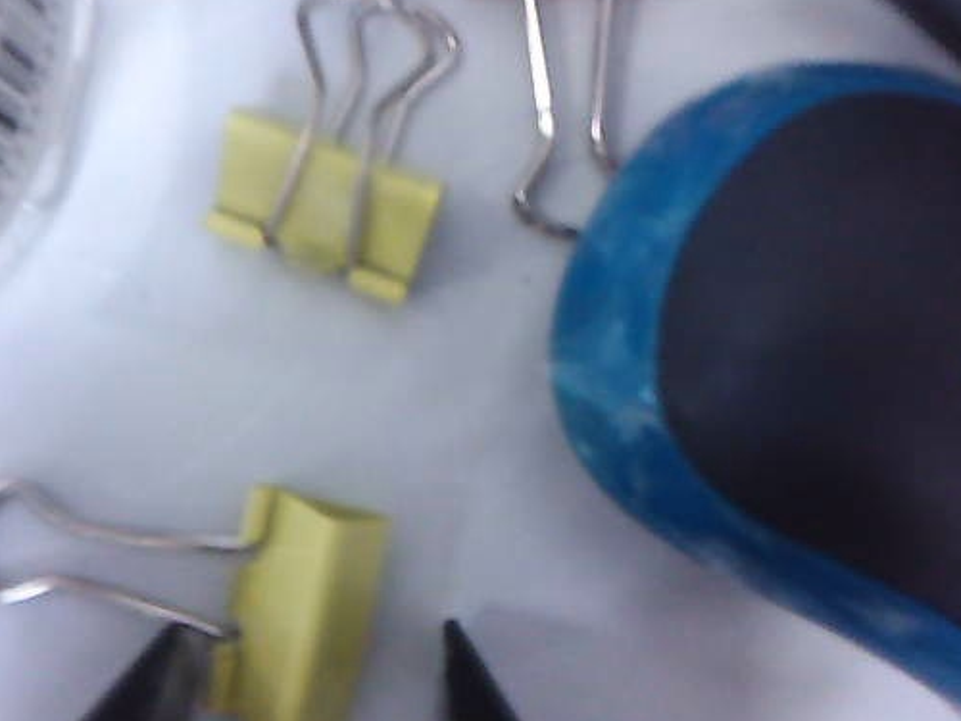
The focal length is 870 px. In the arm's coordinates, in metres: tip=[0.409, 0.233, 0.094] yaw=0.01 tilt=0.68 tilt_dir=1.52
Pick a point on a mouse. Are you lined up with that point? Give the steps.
Mouse: pixel (825, 358)
Where the gripper would land if lowered vertically: (321, 635)
Gap right in the picture ~ 0.043 m
Gap up in the picture ~ 0.030 m
Picture right, in the arm's axes = (cos(yaw), sin(yaw)) = (cos(0.01), sin(0.01)) = (1.000, 0.010)
Picture up, in the arm's axes = (-sin(yaw), cos(yaw)) = (-0.010, 1.000)
Move = gap right * picture right + gap up * picture up = 0.043 * (1.000, 0.010) + 0.030 * (-0.010, 1.000) = (0.043, 0.030) m
Target = tip + move = (0.409, 0.233) + (0.043, 0.030) = (0.452, 0.263) m
Length of the move = sqrt(0.043**2 + 0.030**2) = 0.052 m
Lined up (within 0.02 m)? 0.052 >= 0.02, so no
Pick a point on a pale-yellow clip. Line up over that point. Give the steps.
Pale-yellow clip: pixel (298, 616)
Where the gripper would land if lowered vertically: (321, 635)
Gap right in the picture ~ -0.003 m
Gap up in the picture ~ 0.002 m
Picture right, in the arm's axes = (cos(yaw), sin(yaw)) = (cos(0.01), sin(0.01)) = (1.000, 0.010)
Picture up, in the arm's axes = (-sin(yaw), cos(yaw)) = (-0.010, 1.000)
Move = gap right * picture right + gap up * picture up = -0.003 * (1.000, 0.010) + 0.002 * (-0.010, 1.000) = (-0.003, 0.002) m
Target = tip + move = (0.409, 0.233) + (-0.003, 0.002) = (0.406, 0.235) m
Length of the move = sqrt((-0.003)**2 + 0.002**2) = 0.004 m
Already lined up (within 0.02 m)? 0.004 < 0.02, so yes
